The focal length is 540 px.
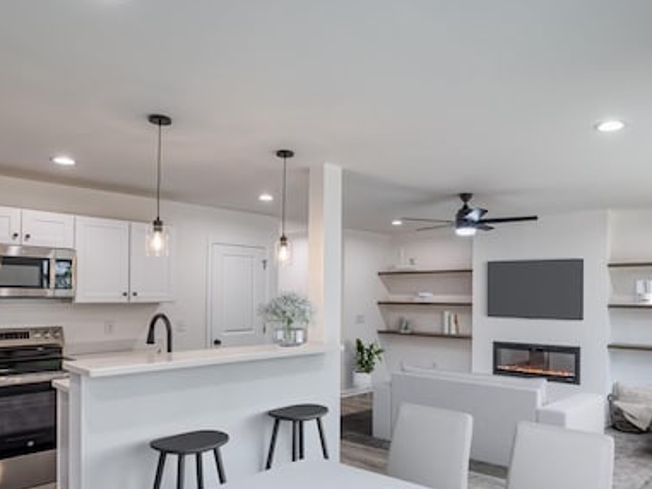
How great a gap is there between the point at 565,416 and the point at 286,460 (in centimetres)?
218

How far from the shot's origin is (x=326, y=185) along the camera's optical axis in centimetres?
422

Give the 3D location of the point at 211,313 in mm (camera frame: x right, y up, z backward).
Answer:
(-1270, -799, -6171)

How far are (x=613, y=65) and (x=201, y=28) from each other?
1.75 metres

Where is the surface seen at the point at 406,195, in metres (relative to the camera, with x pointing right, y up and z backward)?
(0.83, 0.48, -5.50)

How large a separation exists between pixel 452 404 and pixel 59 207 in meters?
4.02

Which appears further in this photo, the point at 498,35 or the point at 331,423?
the point at 331,423

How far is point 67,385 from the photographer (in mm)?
3099

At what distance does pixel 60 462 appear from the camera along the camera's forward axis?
3179mm

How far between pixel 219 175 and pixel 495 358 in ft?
15.1

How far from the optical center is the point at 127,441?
3077mm

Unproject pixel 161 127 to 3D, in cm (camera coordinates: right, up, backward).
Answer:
(-98, 69, -345)

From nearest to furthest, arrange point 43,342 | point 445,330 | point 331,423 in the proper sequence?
1. point 331,423
2. point 43,342
3. point 445,330

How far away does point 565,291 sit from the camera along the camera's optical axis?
6.57 meters

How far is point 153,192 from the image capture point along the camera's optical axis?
564 centimetres

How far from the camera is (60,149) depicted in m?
4.03

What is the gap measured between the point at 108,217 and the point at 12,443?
221 cm

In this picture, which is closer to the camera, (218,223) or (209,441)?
(209,441)

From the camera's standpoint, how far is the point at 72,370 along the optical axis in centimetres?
291

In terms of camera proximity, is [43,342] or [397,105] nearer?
[397,105]

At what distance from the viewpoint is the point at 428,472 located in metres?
2.36

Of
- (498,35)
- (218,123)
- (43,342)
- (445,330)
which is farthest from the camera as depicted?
(445,330)

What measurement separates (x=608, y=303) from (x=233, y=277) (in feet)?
14.9
